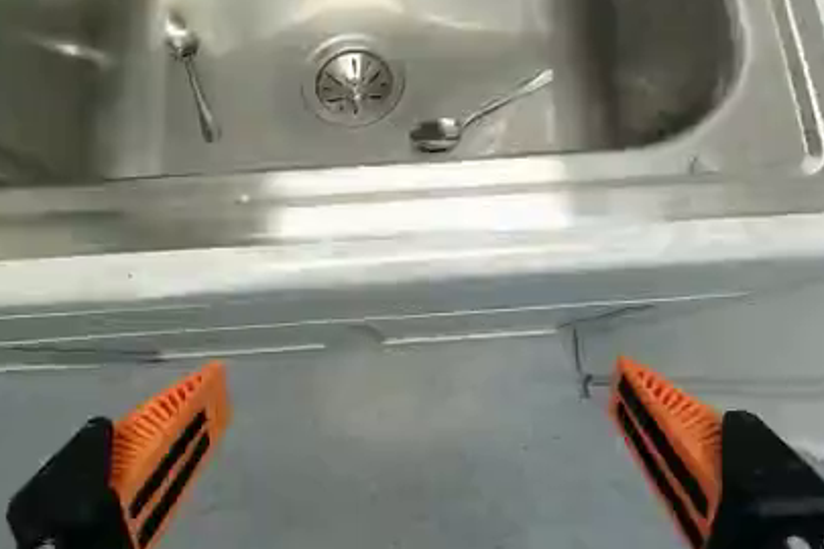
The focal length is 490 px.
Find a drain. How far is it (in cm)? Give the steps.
Location: (352, 90)
Opposite edges: (321, 117), (381, 57)
Span in the image = sqrt((381 - 321)^2 + (117 - 57)^2) = 85 px
Real span ≈ 9.4 cm
Distance from the camera = focal length * real span / span in the image = 490 * 9.4 / 85 = 54.2 cm
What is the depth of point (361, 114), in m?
0.511
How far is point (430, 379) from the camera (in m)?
1.060
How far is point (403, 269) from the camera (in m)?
0.268
